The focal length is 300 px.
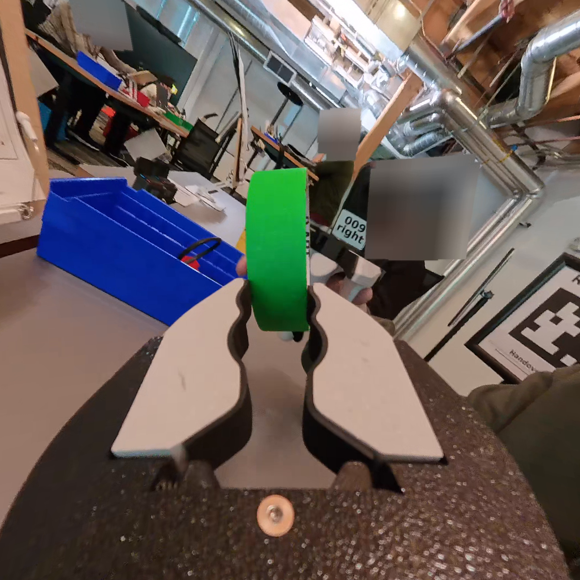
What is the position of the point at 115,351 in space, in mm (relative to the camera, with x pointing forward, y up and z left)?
(328, -71, 199)

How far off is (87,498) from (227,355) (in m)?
0.043

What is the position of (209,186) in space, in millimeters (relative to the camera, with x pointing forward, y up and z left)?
(1694, 567, 455)

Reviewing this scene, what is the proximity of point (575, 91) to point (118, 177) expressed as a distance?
13.910 ft

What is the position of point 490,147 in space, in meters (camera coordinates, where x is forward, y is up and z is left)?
(3.384, 1.481, -2.101)

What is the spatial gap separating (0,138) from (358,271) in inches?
12.32

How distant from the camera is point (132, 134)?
4.134 m

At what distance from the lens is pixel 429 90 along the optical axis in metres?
3.780

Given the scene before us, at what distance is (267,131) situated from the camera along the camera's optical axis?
141.77 inches

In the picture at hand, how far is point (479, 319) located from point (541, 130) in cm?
219.4

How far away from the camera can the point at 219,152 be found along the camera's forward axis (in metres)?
4.244

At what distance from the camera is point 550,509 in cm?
31.5

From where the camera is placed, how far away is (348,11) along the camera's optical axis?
3.184 metres

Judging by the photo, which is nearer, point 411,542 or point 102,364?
point 411,542

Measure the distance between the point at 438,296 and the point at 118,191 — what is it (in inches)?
164.77

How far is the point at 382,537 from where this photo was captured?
0.044 m

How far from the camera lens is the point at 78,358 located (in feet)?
0.954

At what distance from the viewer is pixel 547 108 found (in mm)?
3287

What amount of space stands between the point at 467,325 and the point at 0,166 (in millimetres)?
3931
